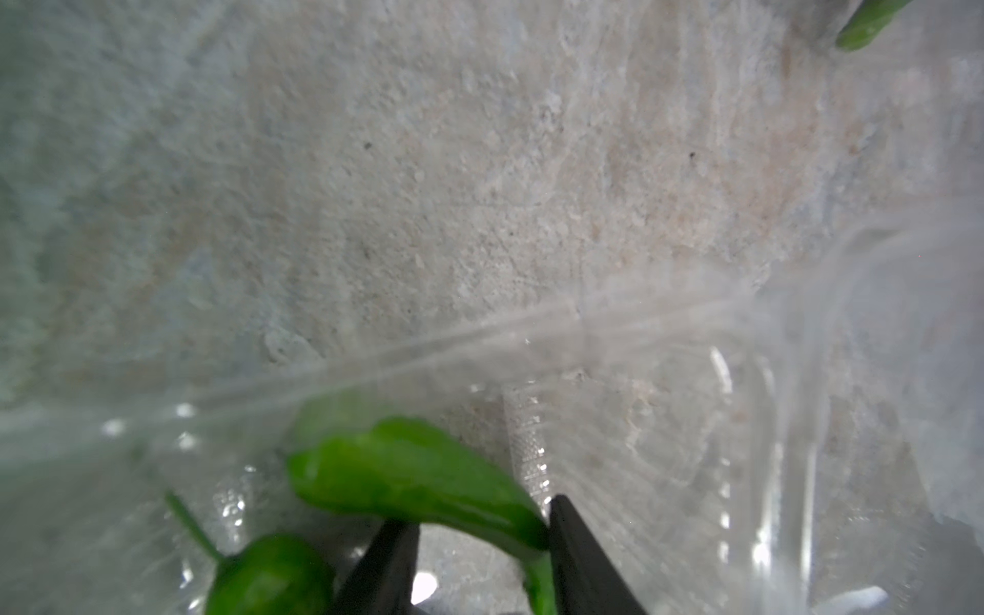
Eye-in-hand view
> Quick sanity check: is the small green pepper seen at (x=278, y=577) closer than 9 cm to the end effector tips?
Yes
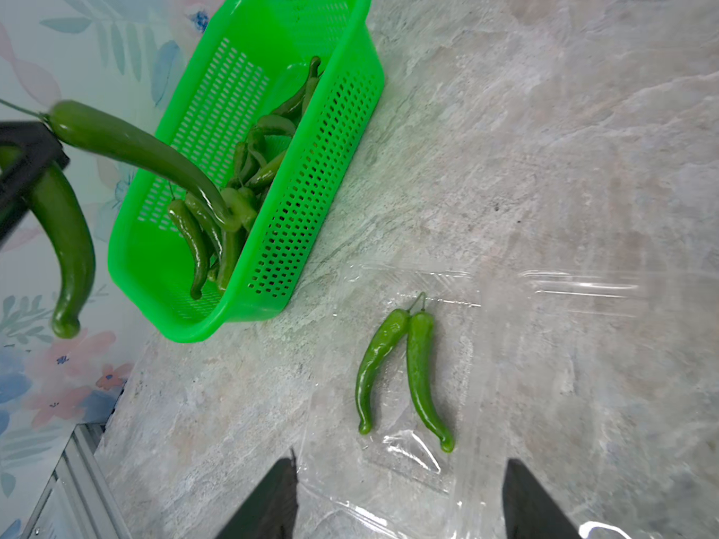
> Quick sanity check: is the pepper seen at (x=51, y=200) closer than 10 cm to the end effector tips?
No
